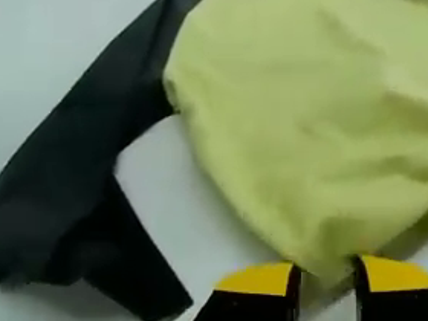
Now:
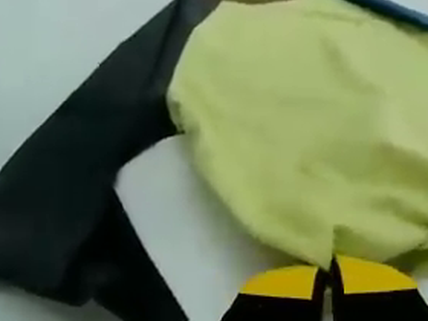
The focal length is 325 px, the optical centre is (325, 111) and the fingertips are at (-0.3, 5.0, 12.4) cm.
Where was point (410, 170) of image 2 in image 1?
[418, 117]
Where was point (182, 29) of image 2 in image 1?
[174, 17]
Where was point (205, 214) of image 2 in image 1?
[204, 188]
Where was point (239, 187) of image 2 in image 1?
[234, 159]
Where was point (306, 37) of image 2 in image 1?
[300, 10]
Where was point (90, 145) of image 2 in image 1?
[89, 135]
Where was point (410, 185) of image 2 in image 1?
[418, 134]
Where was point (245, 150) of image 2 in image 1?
[242, 122]
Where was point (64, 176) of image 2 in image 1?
[65, 167]
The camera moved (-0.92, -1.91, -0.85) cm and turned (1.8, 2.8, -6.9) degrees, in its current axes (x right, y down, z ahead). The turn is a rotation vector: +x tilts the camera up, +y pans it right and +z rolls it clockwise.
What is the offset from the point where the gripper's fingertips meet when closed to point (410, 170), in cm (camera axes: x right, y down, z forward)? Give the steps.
Same point in image 1: (418, 117)
Lens distortion: small
Corrected for the turn = (418, 117) rotated by (-1.8, -2.8, 6.9) degrees = (399, 137)
Parallax in y = 137 - 170 = -33 px
Pixels from centre = 137 - 111 = 26 px
Depth = (focal length * move down - pixels from centre * move ahead) / parallax = (325 * (-1.91) - 26 * (-0.85)) / (-33) = (-620.75 - (-22.1)) / (-33) = -598.65 / (-33) = 18.1 cm
Right of the camera ~ 4.9 cm
Down from the camera ~ 3.4 cm
Offset = (right, down, depth) - fingertips = (4.9, 3.4, 18.1) - (-0.3, 5.0, 12.4) = (5.2, -1.6, 5.7) cm
Would closing now pinch that exact spot? no
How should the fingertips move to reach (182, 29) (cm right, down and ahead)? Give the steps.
Same point in image 1: (174, 17)
Lens distortion: too large to triangulate
Depth ~ 26.7 cm
Right of the camera ~ -12.9 cm
Down from the camera ~ -7.4 cm
Offset = (right, down, depth) - fingertips = (-12.9, -7.4, 26.7) - (-0.3, 5.0, 12.4) = (-12.6, -12.4, 14.3) cm
Would closing now pinch that exact spot? no
